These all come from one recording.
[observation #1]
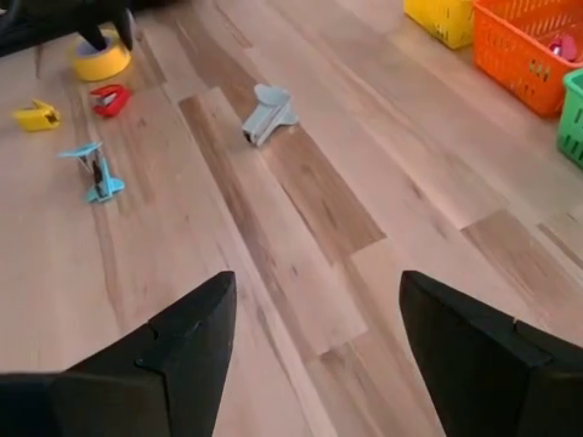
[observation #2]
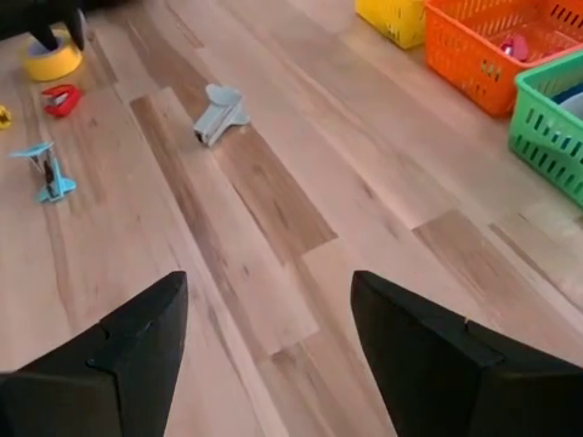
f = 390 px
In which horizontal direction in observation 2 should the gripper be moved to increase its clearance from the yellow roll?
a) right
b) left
a
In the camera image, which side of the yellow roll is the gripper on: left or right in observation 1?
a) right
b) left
a
